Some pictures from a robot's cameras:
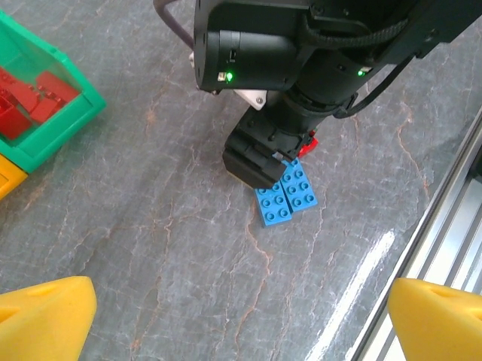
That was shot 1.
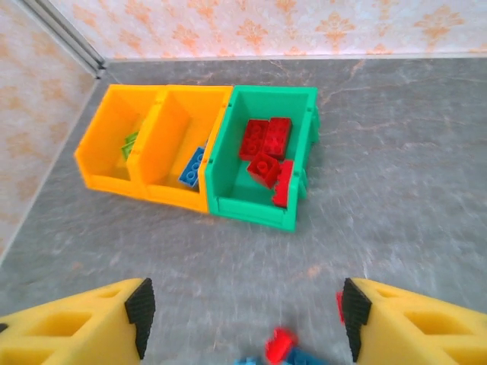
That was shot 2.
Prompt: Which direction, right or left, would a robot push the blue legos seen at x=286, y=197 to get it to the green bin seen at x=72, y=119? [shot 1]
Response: left

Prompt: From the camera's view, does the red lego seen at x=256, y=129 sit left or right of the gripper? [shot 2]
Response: right

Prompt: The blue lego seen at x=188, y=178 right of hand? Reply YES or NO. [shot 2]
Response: NO

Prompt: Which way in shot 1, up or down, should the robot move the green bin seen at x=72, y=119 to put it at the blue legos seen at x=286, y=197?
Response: down

